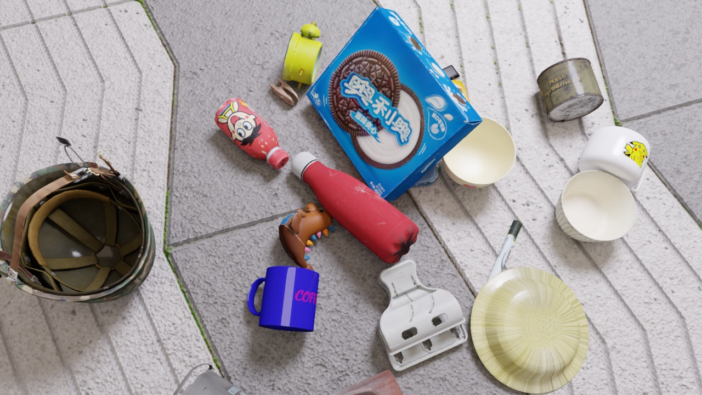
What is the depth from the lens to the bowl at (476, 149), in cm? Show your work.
Edge pixels: (456, 183), (508, 132)
True span across the view ≈ 11.9 cm
Span in pixels = √((508 − 456)² + (183 − 132)²) = 73 px
Focal length ≈ 500 px
Depth = focal length × true span / span in pixels = 500 × 11.9 / 73 = 81.5 cm
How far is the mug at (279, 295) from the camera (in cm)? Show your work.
Edge pixels: (247, 298), (317, 298)
True span across the view ≈ 10.3 cm
Span in pixels = 317 − 247 = 70 px
Depth = focal length × true span / span in pixels = 500 × 10.3 / 70 = 73.6 cm
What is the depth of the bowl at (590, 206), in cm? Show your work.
Edge pixels: (555, 206), (636, 206)
True span across the view ≈ 12.8 cm
Span in pixels = 636 − 555 = 81 px
Depth = focal length × true span / span in pixels = 500 × 12.8 / 81 = 79.0 cm
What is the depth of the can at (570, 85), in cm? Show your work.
Edge pixels: (558, 62), (579, 117)
True span across the view ≈ 10.1 cm
Span in pixels = √((579 − 558)² + (117 − 62)²) = 59 px
Depth = focal length × true span / span in pixels = 500 × 10.1 / 59 = 85.6 cm
